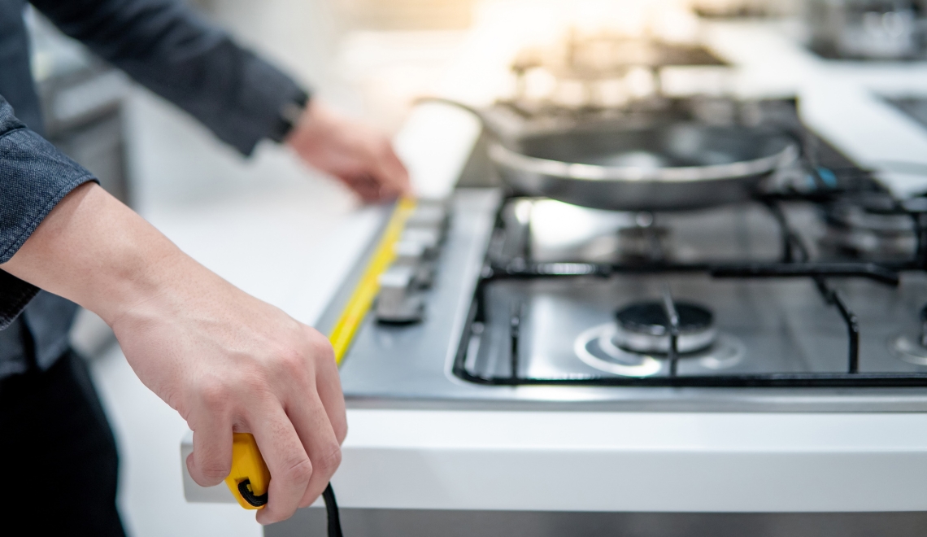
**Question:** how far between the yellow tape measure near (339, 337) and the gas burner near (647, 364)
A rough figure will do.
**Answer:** 0.22m.

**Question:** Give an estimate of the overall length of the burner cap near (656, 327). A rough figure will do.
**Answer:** 0.07m.

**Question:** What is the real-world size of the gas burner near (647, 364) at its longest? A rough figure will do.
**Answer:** 0.12m.

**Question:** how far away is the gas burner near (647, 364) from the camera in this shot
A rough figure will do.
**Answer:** 0.85m.

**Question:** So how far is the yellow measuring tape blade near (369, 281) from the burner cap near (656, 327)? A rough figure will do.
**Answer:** 0.25m.

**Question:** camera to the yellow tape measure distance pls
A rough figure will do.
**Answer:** 0.88m.

